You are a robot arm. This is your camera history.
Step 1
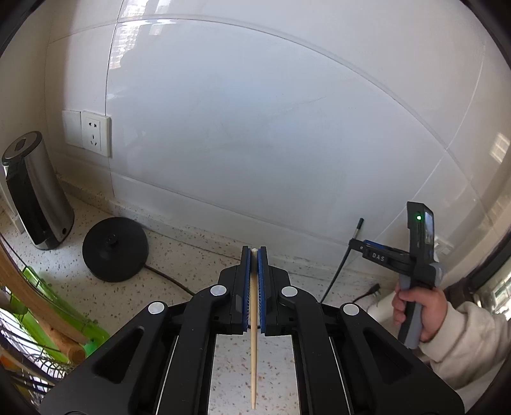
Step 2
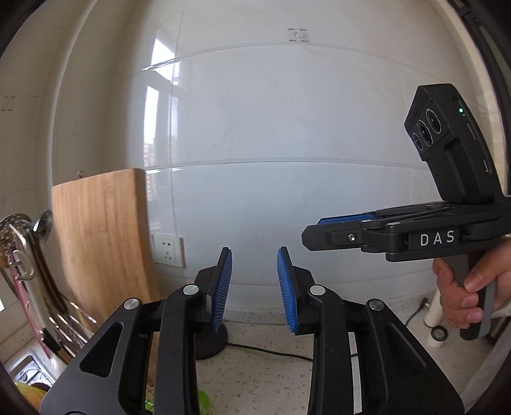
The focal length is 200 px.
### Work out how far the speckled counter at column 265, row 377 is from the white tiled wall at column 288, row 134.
20.8 inches.

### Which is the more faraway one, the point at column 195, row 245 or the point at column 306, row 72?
The point at column 195, row 245.

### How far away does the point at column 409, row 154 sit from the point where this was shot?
14.3 inches.

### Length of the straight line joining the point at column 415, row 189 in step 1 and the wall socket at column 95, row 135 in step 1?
24.9 inches.

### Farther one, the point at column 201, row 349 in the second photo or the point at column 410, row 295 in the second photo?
The point at column 410, row 295 in the second photo.

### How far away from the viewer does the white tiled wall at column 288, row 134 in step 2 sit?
15.7 inches.

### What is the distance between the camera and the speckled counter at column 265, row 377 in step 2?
11.9 inches.

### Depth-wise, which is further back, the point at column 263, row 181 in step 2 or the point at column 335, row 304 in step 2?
The point at column 263, row 181 in step 2.

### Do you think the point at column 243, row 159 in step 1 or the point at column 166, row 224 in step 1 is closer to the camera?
The point at column 243, row 159 in step 1.

